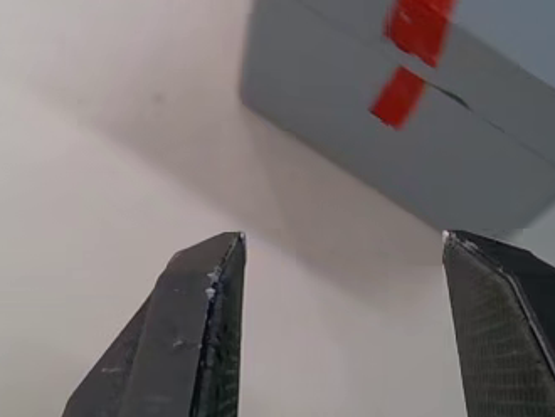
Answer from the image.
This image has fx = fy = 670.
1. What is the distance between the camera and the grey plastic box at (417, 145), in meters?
Estimated at 0.154 m.
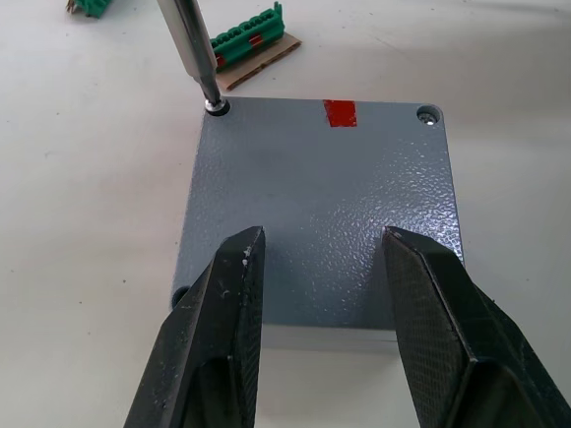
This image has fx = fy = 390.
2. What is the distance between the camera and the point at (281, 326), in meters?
Estimated at 0.098 m.
